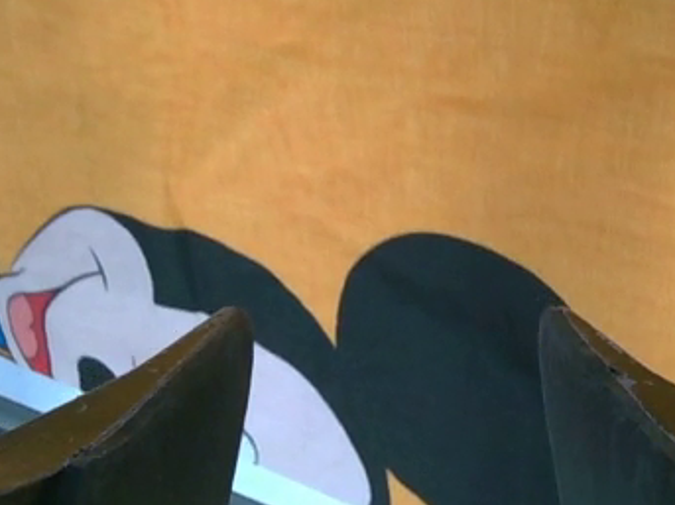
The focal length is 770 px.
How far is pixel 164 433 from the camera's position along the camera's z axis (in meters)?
0.098

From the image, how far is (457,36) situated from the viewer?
26.6 centimetres

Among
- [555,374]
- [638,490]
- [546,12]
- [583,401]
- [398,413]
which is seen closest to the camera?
[638,490]

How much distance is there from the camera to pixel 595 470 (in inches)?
4.19

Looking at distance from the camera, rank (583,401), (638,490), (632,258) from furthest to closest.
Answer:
1. (632,258)
2. (583,401)
3. (638,490)

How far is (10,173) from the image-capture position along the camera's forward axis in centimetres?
42.6

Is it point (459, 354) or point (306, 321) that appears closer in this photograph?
point (459, 354)

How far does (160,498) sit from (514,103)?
20.7cm

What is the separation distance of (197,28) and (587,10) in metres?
0.160

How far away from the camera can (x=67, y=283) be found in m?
0.445

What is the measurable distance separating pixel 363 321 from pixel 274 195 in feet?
0.226

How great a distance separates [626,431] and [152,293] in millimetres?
346

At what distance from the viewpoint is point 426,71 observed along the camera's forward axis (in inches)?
10.95

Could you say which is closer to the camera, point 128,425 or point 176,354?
point 128,425

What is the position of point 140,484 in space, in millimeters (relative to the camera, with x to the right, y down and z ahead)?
(-22, 26, 90)

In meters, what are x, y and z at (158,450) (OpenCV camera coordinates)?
(-0.021, 0.024, 0.096)

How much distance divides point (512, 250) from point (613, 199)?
46 mm

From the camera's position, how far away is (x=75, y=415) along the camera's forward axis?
96 millimetres

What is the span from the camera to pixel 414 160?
29.8cm

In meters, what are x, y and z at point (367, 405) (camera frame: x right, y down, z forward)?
(0.015, 0.073, 0.375)

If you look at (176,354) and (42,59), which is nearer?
(176,354)

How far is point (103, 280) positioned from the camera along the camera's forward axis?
427 mm

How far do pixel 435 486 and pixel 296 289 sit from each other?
0.118 meters
